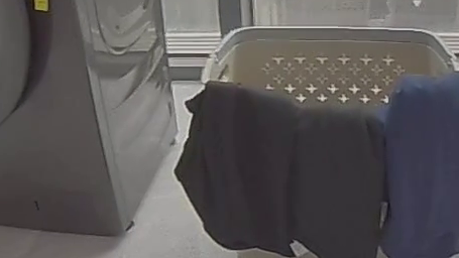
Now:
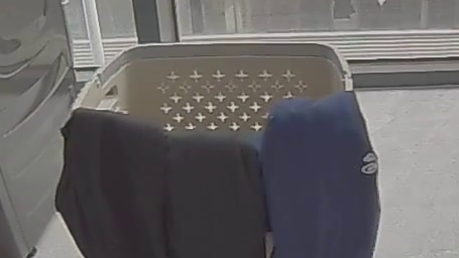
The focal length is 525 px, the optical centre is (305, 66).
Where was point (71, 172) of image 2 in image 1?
[199, 141]
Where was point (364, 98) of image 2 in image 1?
hidden
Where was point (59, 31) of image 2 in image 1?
[153, 20]
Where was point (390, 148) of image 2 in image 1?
out of view
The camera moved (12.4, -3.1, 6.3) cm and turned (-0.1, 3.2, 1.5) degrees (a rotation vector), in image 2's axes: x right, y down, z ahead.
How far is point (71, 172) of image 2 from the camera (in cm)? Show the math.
Match in image 1: (199, 141)
Lens distortion: too large to triangulate
Depth ≈ 65.2 cm
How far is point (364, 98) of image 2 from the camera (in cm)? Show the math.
Match in image 1: hidden, so can't triangulate
Depth ≈ 144.9 cm
